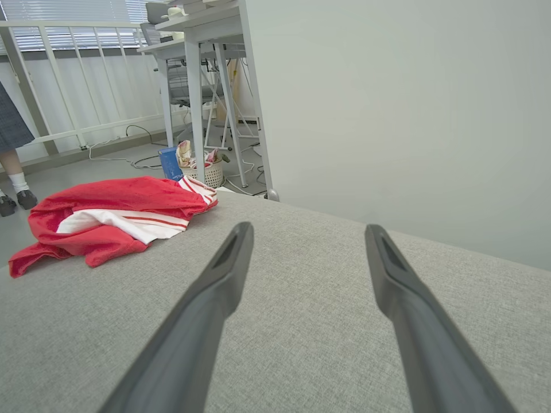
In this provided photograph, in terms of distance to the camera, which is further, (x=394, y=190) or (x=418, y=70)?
(x=394, y=190)

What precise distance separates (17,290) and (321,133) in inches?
22.58

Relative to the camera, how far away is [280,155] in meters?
0.768

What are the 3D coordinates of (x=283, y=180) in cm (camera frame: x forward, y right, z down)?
(80.2, 2.4, -7.3)

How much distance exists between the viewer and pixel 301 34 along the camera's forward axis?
578 millimetres

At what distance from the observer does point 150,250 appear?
1.264 feet

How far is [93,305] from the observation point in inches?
11.97

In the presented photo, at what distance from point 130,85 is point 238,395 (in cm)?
325.2

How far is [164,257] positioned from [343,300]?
22.9 cm

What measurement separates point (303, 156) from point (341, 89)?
0.196 m

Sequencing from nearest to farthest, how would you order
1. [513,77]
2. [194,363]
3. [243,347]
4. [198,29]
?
[194,363], [243,347], [513,77], [198,29]

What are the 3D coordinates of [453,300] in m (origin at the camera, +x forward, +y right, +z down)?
(0.234, 0.155, 0.083)

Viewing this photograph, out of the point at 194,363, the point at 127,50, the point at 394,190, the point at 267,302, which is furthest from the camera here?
the point at 127,50

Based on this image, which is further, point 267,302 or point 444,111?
point 444,111

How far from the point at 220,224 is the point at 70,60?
2.934 m

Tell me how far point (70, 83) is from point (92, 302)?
2949mm

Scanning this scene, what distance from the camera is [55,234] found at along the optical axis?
0.385 meters

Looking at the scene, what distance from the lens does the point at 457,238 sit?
508 mm

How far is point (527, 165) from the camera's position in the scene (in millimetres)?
390

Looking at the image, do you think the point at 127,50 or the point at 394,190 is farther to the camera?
the point at 127,50

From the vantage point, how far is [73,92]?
2.540 meters

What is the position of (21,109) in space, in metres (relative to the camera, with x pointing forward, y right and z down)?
(2.341, -2.032, -0.775)

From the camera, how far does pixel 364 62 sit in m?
0.508
